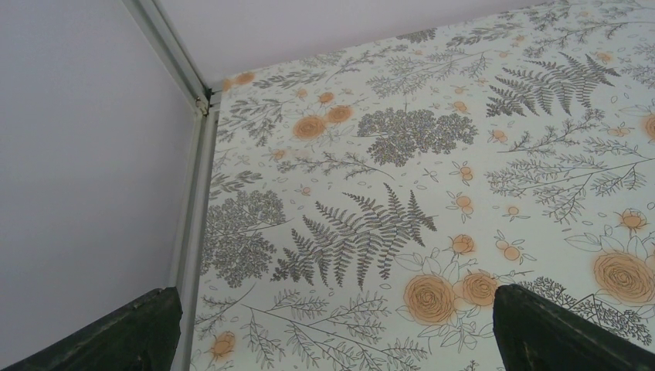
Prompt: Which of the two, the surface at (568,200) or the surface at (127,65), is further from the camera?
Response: Farther: the surface at (127,65)

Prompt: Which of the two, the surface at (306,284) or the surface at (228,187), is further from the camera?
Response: Farther: the surface at (228,187)

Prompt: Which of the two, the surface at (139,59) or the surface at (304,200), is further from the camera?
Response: Farther: the surface at (139,59)

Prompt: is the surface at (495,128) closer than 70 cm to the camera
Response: Yes

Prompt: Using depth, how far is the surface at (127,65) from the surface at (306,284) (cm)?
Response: Roughly 32.0 cm.

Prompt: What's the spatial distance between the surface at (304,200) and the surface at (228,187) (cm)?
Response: The distance is about 9.4 cm.

